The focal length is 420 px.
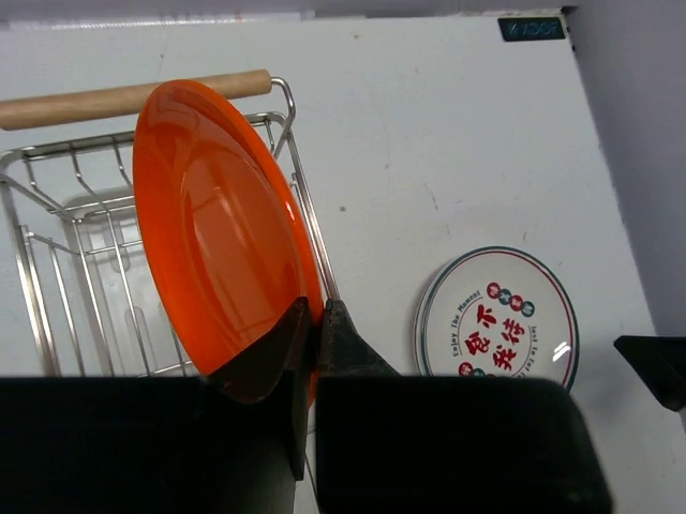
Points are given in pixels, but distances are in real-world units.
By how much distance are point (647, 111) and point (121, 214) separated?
2.130ft

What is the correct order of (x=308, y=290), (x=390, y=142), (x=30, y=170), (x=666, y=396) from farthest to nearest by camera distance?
(x=390, y=142), (x=666, y=396), (x=30, y=170), (x=308, y=290)

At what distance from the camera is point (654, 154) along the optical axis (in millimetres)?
552

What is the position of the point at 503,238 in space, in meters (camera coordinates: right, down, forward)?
(0.201, -0.027, 0.502)

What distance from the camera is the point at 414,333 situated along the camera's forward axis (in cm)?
42.7

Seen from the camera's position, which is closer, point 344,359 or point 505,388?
point 505,388

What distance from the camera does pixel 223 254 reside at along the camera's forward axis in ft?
0.615

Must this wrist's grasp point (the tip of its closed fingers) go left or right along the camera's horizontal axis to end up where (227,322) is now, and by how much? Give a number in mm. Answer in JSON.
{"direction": "left", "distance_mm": 44}

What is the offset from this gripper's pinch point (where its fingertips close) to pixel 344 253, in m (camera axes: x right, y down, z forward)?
(0.015, -0.025, 0.293)

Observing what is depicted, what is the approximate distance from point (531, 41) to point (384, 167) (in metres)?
0.296

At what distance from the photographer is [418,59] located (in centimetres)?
50.2

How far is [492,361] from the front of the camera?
0.456 metres

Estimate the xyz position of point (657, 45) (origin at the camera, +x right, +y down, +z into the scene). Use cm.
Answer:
(40.6, -27.2, 52.5)

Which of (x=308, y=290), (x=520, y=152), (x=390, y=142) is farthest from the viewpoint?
(x=520, y=152)

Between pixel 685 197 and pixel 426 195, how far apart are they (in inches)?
13.69

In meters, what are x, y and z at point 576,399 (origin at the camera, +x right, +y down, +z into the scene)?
(0.290, 0.167, 0.502)

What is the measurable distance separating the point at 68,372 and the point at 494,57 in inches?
23.23

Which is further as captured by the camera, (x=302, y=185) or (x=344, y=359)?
(x=302, y=185)

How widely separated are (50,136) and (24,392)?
43.1cm

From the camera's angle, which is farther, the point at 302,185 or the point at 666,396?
the point at 666,396

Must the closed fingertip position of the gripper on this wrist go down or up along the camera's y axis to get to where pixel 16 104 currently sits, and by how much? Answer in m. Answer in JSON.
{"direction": "up", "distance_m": 0.095}

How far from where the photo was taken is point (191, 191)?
7.42 inches

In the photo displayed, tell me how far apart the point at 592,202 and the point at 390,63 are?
32.1cm

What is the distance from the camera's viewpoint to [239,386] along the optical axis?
7.4 centimetres

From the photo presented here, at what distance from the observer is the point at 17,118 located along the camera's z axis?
0.683ft

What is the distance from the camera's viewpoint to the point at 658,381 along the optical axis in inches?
13.43

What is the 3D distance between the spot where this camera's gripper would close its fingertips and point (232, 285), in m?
0.057
